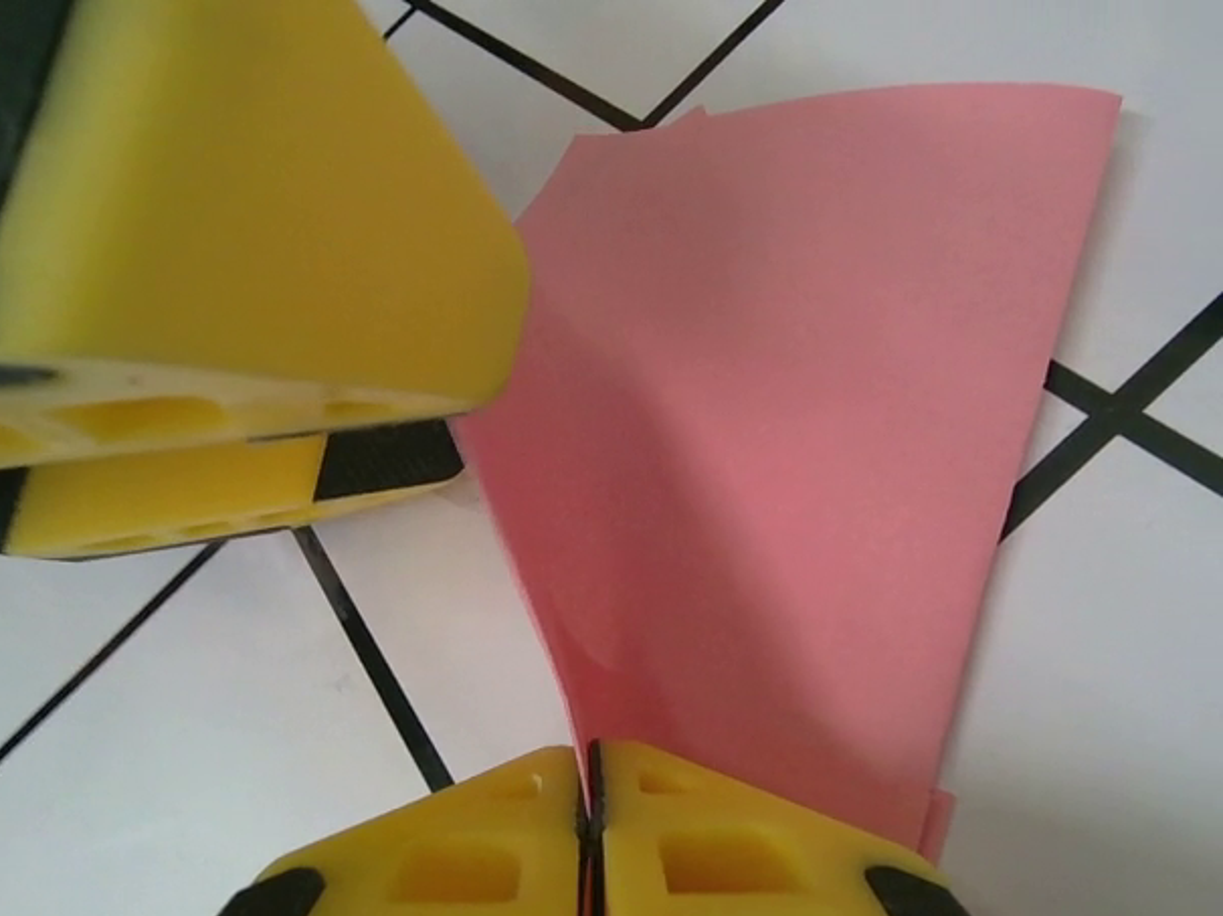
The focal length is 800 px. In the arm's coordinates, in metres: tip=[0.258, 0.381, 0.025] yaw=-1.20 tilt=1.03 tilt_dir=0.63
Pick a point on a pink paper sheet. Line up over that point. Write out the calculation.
Pink paper sheet: pixel (748, 449)
Going straight down, the gripper lands at: (636, 804)
Gap right in the image ≈ 0.021 m
Gap up in the image ≈ 0.046 m
Image right, in the arm's axes = (cos(yaw), sin(yaw)) = (cos(-1.20), sin(-1.20)) = (0.362, -0.932)
Image up, in the arm's axes = (-sin(yaw), cos(yaw)) = (0.932, 0.362)
Move = gap right × image right + gap up × image up = 0.021 × (0.362, -0.932) + 0.046 × (0.932, 0.362) = (0.050, -0.003) m
Goal = tip + move = (0.258, 0.381) + (0.050, -0.003) = (0.308, 0.378) m
Length of the move = √(0.050² + (-0.003)²) = 0.050 m
Lined up before moving (within 0.02 m)? 0.050 ≥ 0.02, so no
